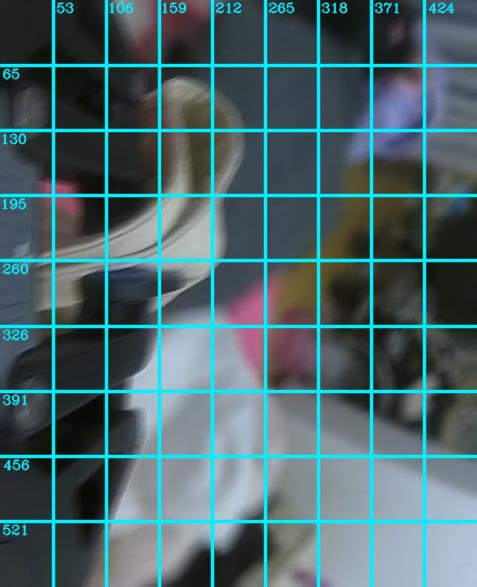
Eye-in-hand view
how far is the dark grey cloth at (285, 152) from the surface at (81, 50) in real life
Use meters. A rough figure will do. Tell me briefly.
0.43 m

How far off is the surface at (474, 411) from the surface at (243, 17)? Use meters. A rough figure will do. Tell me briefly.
~2.13 m

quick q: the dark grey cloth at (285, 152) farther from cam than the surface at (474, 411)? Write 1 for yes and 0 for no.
0

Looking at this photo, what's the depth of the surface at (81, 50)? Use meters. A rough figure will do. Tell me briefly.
Close to 0.07 m.

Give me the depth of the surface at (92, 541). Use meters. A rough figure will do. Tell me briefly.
About 0.08 m from the camera.

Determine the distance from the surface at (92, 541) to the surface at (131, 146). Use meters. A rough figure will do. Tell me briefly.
Close to 0.08 m.

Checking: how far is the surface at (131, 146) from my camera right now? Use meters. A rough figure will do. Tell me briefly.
0.09 m or so.

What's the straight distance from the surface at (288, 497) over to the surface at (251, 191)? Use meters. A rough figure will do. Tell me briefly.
About 1.84 m apart.

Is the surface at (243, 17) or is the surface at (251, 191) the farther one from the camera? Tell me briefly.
The surface at (251, 191) lies farther out.

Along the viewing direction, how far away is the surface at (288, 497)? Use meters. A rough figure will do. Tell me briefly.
About 2.01 m from the camera.

